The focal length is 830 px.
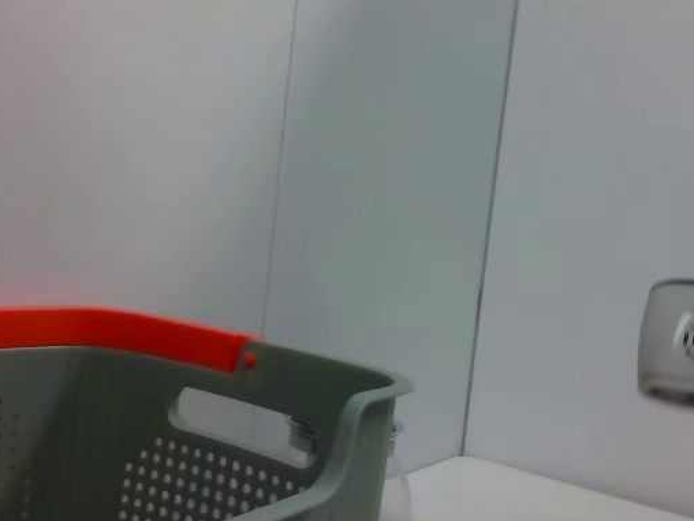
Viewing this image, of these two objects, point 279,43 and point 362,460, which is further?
point 279,43

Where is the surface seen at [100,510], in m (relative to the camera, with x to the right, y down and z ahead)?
(-0.153, 0.156, 0.518)

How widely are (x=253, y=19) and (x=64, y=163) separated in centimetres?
19.5

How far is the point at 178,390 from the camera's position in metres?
0.50

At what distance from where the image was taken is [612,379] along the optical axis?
35.92 inches

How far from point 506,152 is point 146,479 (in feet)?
2.01

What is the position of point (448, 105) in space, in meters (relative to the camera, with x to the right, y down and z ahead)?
(0.106, -0.161, 0.872)

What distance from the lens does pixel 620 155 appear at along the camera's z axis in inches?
35.70

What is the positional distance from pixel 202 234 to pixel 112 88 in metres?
0.13

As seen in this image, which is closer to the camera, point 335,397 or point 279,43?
point 335,397

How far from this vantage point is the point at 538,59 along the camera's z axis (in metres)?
0.95

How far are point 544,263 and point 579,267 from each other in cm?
4.0

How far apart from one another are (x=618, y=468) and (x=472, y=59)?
0.47 metres

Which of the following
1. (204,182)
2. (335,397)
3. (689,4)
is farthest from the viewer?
(689,4)

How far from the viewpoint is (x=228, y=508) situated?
482 mm

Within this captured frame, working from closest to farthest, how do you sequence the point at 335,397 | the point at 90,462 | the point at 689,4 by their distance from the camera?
the point at 335,397, the point at 90,462, the point at 689,4

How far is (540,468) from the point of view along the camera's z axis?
95.4 cm

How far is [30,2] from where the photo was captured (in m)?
0.48

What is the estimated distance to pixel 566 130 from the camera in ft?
3.07

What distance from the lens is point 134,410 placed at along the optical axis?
20.30 inches

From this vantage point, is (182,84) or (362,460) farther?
(182,84)

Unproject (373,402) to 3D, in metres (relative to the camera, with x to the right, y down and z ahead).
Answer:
(0.011, 0.061, 0.356)

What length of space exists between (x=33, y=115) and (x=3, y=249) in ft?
0.26
